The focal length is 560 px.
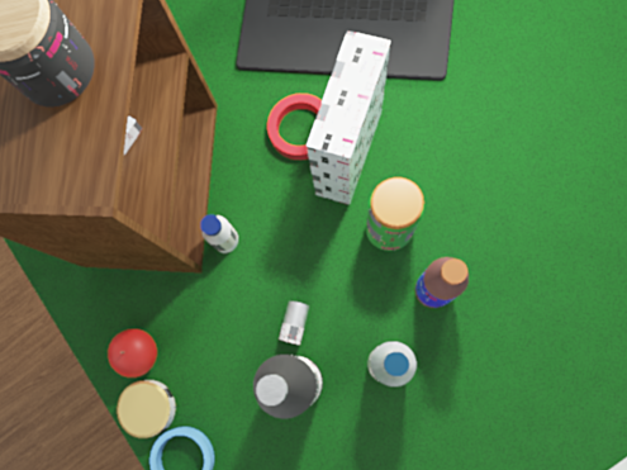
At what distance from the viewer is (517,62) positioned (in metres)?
0.939

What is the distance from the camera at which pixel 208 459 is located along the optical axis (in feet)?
2.624

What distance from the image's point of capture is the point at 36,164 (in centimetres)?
56.9

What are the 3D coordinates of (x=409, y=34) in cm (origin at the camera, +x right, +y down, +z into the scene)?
(15.2, -32.4, 95.0)

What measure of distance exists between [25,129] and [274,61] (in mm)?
481

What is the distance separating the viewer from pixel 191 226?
2.953ft

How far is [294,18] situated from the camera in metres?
0.972

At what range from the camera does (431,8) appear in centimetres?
95.8

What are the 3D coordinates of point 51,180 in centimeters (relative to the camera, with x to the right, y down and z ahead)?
(-27.6, -5.7, 56.3)

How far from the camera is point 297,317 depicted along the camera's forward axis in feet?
2.733

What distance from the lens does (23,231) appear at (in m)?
0.645

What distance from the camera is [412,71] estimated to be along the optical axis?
935mm

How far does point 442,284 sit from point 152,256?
0.393 m

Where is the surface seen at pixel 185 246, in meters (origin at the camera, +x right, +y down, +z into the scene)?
(-0.211, 0.019, 0.893)
